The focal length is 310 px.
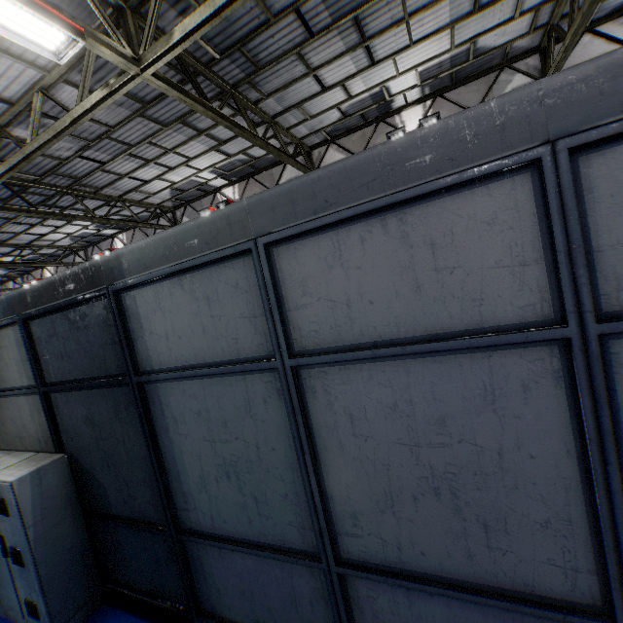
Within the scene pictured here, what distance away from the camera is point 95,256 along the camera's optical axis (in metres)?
16.7

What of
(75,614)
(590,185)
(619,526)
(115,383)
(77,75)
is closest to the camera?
(590,185)

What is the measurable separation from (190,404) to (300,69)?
8.49 meters

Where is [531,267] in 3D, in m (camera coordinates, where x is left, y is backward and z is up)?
(-1.32, -1.87, 0.27)

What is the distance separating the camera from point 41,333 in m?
4.21

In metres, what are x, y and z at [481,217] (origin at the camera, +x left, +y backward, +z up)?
(-1.05, -1.93, 0.58)

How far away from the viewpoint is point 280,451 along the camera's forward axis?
284 cm

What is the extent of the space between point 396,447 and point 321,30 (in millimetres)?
8423

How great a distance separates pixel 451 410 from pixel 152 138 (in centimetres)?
1083

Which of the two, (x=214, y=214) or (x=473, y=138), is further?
(x=214, y=214)

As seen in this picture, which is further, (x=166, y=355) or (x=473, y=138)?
(x=166, y=355)

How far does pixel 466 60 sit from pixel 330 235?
404 inches

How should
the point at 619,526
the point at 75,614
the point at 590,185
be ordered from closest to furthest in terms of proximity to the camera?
the point at 590,185
the point at 619,526
the point at 75,614

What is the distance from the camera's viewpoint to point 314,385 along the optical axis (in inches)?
102

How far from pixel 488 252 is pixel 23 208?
1331cm

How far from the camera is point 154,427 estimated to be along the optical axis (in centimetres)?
353

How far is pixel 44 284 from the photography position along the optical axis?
12.8 feet

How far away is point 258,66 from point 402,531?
9.19 metres

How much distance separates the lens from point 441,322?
83.4 inches

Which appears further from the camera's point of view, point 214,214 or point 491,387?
point 214,214

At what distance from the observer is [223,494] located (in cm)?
324

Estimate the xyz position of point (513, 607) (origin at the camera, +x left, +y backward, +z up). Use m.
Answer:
(-1.39, -2.15, -2.05)

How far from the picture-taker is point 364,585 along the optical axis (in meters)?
2.69
